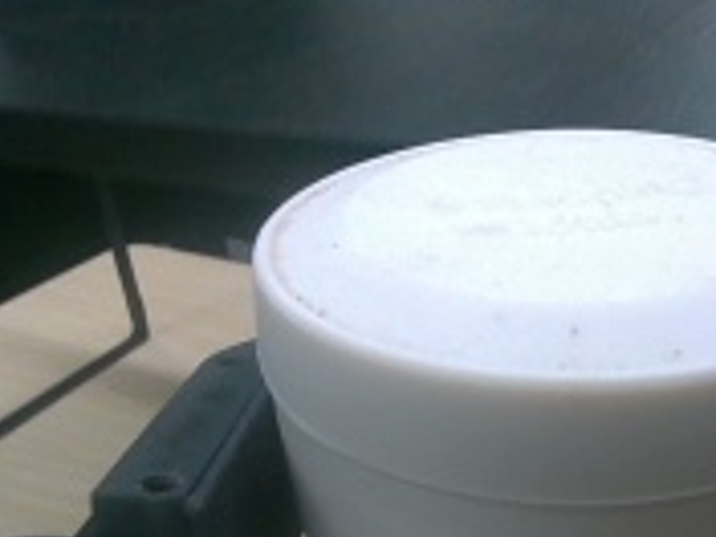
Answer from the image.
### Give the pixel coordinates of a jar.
(579, 437)

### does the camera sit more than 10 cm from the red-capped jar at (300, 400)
no red-capped jar in view

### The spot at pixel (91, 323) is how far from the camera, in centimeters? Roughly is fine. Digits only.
61

